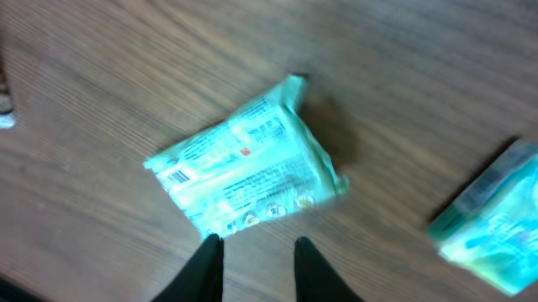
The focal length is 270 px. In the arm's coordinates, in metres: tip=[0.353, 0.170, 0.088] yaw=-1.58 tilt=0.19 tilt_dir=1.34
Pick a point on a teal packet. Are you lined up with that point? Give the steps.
Teal packet: pixel (245, 173)
Spot straight below the gripper: (289, 168)
Error right in the image ≈ -0.026 m
Error up in the image ≈ -0.005 m
Image right, in the arm's axes = (cos(yaw), sin(yaw)) = (cos(-1.58), sin(-1.58)) = (-0.009, -1.000)
Image up, in the arm's axes = (-sin(yaw), cos(yaw)) = (1.000, -0.009)
Move = error right × image right + error up × image up = -0.026 × (-0.009, -1.000) + (-0.005) × (1.000, -0.009) = (-0.005, 0.026) m
Goal = tip + move = (0.353, 0.170) + (-0.005, 0.026) = (0.348, 0.196) m
Length of the move = √((-0.005)² + 0.026²) = 0.026 m
Lined up (within 0.02 m)? 0.026 ≥ 0.02, so no
